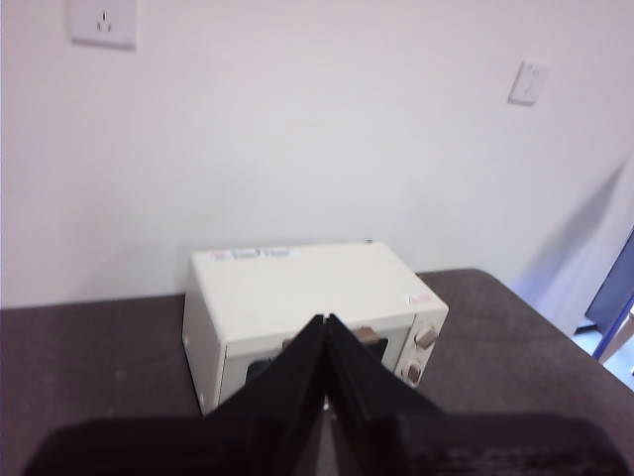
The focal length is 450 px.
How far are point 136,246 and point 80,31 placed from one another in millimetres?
366

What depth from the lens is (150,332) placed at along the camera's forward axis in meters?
0.811

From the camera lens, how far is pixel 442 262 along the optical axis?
121.6 cm

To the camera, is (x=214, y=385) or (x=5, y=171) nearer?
(x=214, y=385)

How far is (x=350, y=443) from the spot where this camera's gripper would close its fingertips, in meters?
0.037

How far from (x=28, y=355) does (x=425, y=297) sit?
0.635 meters

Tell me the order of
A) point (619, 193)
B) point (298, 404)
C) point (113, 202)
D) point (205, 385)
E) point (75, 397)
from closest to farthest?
1. point (298, 404)
2. point (205, 385)
3. point (75, 397)
4. point (113, 202)
5. point (619, 193)

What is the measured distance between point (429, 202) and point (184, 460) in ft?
3.493

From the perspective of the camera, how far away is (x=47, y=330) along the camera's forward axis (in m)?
0.767

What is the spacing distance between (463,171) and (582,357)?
1.623 ft

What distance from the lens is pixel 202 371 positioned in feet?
2.092

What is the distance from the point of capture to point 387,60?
832 mm

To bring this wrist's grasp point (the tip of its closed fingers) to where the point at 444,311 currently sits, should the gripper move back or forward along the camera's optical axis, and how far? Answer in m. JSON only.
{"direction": "forward", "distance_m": 0.574}

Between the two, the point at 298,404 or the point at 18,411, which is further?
the point at 18,411

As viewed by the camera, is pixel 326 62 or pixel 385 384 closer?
pixel 385 384

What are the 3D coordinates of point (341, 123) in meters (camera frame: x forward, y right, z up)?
(0.861, 0.032, 0.221)

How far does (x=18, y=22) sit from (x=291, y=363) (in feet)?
2.260

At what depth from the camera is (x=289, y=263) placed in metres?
0.712

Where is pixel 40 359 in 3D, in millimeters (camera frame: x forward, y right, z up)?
(713, -448, -191)

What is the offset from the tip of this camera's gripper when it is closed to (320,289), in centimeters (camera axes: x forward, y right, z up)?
(54.6, -0.7, -4.6)

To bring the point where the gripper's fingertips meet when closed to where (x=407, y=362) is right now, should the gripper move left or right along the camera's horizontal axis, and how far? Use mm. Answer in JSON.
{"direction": "right", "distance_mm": 134}

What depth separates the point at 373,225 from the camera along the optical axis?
1.043 metres

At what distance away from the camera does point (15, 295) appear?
783 millimetres

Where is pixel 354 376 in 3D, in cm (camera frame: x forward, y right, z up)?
(9.2, 0.6, -2.8)

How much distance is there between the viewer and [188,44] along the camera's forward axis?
676 mm

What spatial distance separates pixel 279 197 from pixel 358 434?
0.832 meters

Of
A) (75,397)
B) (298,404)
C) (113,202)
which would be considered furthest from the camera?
(113,202)
